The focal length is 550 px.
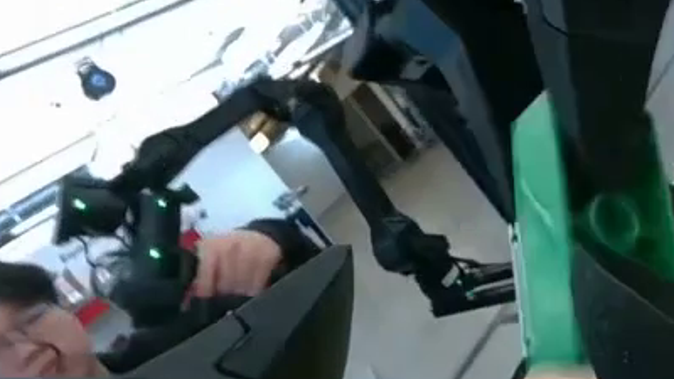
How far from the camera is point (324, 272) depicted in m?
0.092

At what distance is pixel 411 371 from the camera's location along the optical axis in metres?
2.740

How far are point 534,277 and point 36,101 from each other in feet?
12.390

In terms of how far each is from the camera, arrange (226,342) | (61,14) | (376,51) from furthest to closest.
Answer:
(61,14)
(376,51)
(226,342)

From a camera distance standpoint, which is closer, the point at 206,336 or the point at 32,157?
the point at 206,336

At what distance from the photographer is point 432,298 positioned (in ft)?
2.766

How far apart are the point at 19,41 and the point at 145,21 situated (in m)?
0.676

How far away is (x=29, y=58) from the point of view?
3.283 metres

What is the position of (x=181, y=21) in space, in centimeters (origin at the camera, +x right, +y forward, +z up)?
(-98.1, 359.2, 107.9)

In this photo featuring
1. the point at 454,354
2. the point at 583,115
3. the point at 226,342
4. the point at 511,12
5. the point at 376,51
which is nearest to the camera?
the point at 226,342

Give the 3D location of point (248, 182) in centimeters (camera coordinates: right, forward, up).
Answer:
(-58.7, 382.9, 4.9)

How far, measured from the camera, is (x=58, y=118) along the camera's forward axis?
3.465 meters

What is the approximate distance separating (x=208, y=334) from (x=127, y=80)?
376.9 centimetres

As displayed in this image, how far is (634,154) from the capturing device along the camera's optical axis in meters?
0.118

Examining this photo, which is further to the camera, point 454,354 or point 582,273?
point 454,354

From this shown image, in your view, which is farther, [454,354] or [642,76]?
[454,354]

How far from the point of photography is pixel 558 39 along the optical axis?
4.57 inches

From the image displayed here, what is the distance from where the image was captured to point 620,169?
0.382ft

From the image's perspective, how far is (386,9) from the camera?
199 mm

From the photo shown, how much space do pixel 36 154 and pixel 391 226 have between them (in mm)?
3218

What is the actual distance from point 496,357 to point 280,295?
2447 mm

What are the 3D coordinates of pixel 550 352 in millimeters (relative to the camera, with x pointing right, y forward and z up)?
(44, 108, -34)

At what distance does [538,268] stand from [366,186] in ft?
2.340
